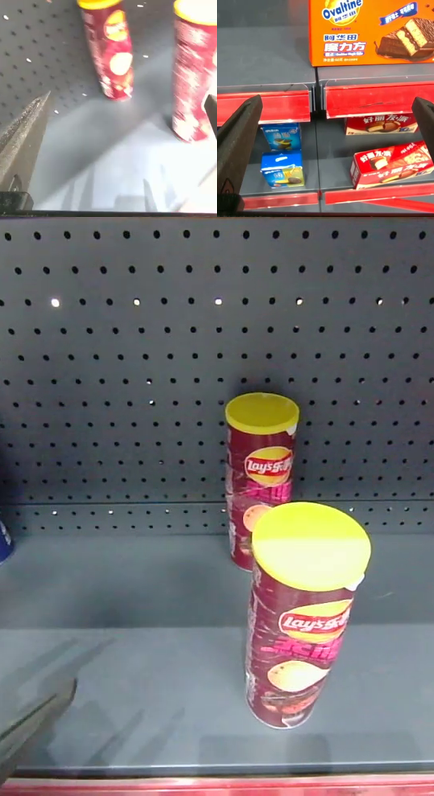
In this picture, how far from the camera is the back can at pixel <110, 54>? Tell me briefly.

The back can at pixel <110, 54> lies at roughly 35.9cm from the camera.

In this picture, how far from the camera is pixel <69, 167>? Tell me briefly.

Pixel <69, 167> lies at roughly 31.8cm from the camera.

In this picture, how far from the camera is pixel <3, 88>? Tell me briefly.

Pixel <3, 88> lies at roughly 33.7cm from the camera.

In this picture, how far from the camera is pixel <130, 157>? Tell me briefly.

Pixel <130, 157> lies at roughly 31.5cm from the camera.

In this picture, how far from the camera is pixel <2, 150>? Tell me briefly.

Pixel <2, 150> lies at roughly 8.4cm from the camera.

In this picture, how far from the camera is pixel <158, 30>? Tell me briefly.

Pixel <158, 30> lies at roughly 49.4cm from the camera.

